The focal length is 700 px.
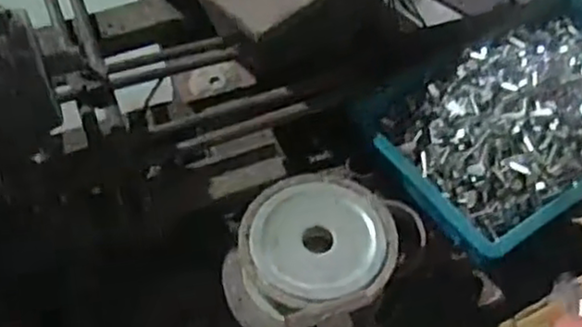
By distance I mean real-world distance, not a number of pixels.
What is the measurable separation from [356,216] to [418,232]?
0.104 metres

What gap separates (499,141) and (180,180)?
37.6 cm

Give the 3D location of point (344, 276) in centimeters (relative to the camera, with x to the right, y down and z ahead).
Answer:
(5.4, 11.4, 70.2)

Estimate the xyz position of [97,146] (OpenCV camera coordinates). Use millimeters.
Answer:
(-226, -20, 819)

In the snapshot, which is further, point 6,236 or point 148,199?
point 148,199

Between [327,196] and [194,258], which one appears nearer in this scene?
[327,196]

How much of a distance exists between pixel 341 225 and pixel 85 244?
0.290 m

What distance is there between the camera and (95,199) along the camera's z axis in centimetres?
80.6

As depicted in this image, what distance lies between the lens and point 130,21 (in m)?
0.967

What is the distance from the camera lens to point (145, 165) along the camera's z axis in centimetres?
84.1

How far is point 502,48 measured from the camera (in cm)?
86.3

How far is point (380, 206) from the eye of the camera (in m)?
0.741

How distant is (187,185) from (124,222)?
0.089 meters

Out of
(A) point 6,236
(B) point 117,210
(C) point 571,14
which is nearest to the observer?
(A) point 6,236

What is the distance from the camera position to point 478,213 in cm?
77.0

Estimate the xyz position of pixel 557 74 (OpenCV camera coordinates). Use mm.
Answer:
(305, -102, 802)

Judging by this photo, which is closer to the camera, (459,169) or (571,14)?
(459,169)

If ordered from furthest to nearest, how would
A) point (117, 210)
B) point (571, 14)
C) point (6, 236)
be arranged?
point (571, 14) > point (117, 210) > point (6, 236)

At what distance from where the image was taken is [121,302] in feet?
2.597

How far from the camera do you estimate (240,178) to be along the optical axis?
79.1 cm

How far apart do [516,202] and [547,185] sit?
0.037m

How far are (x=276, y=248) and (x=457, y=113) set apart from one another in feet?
0.896

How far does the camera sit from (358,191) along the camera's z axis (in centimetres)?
76.0
